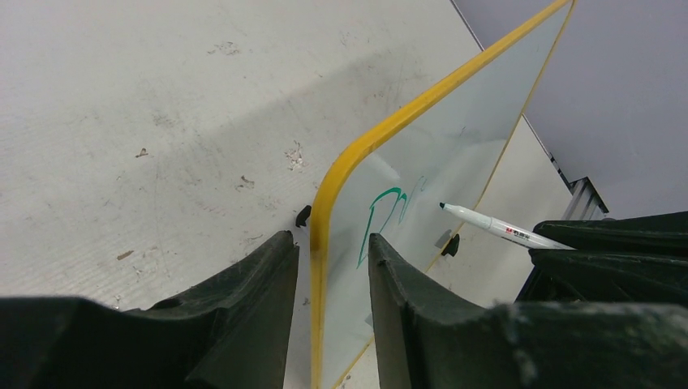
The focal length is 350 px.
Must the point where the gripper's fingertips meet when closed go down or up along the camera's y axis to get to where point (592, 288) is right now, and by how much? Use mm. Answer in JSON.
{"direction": "down", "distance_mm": 37}

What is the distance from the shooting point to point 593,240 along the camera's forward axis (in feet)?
0.67

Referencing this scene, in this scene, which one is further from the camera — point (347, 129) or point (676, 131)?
point (676, 131)

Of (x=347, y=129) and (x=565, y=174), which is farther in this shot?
(x=565, y=174)

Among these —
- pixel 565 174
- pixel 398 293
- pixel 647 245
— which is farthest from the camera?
pixel 565 174

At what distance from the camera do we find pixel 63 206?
27.2 cm

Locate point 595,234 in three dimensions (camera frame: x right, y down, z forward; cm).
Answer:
(14.9, 2.1, 20.3)

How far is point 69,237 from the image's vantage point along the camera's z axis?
0.27 metres

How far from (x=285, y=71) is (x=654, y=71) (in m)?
0.64

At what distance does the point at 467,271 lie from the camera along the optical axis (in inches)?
19.33

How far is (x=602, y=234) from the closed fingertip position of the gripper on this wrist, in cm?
16.5

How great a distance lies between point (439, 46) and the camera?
0.62 m

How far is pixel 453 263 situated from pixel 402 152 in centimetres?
36.0

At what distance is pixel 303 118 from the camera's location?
41.8cm

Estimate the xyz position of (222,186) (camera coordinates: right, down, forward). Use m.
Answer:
(-0.117, -0.012, 0.343)

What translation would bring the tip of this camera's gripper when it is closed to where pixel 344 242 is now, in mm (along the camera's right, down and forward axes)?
(6, 3, 11)

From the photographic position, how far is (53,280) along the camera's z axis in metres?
0.26

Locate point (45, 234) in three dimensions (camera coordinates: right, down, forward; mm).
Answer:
(-223, 27, 261)

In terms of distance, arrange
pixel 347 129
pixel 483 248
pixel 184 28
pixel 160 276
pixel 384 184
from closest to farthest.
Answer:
pixel 384 184, pixel 160 276, pixel 184 28, pixel 347 129, pixel 483 248

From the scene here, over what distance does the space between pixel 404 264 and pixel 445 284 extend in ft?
1.27

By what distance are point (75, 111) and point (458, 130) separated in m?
0.31

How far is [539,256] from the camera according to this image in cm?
21.0

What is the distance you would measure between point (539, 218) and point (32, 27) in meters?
0.73

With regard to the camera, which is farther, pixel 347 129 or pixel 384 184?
pixel 347 129

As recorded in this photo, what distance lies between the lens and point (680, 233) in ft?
0.61

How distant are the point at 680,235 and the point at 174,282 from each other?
346 mm

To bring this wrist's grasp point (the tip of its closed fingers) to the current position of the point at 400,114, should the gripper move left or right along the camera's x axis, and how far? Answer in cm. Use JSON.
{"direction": "right", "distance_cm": 2.9}
